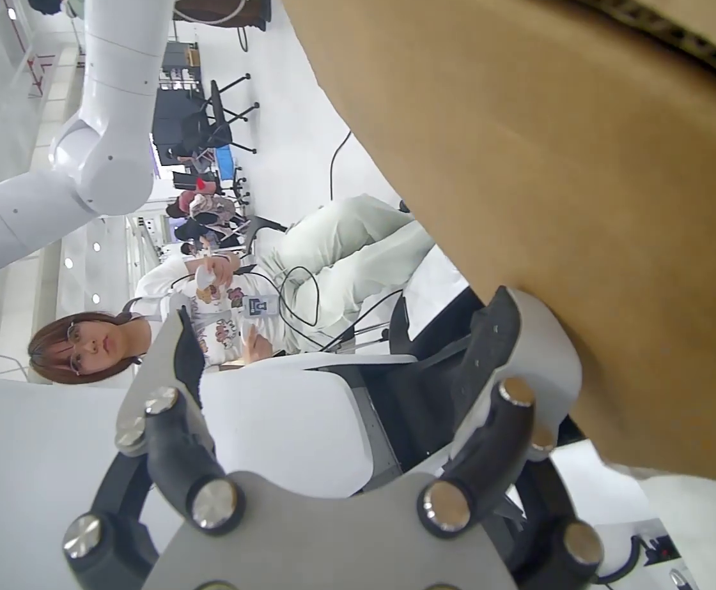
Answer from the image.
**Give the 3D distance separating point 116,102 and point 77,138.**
7.4cm

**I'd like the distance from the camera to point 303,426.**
33.4cm

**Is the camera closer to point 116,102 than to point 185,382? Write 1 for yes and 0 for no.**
0

